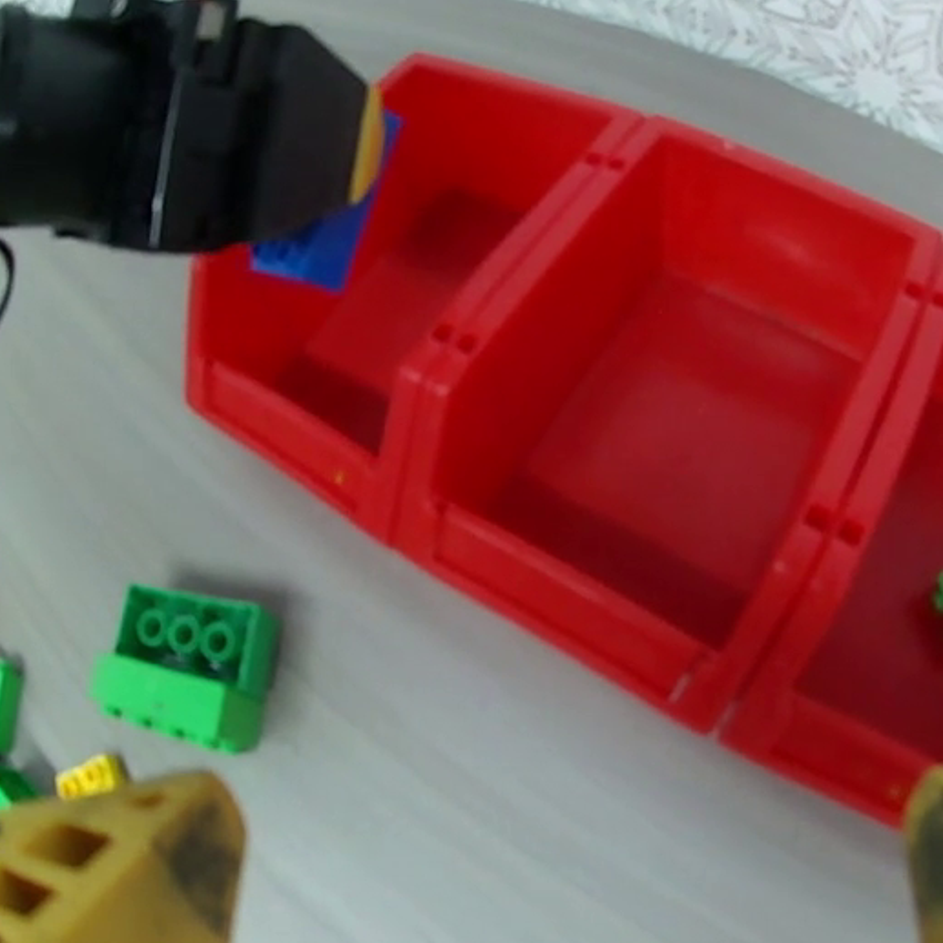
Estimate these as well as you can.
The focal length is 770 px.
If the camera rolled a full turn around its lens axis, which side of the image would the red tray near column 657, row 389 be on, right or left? Right
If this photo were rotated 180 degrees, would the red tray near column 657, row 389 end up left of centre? Yes
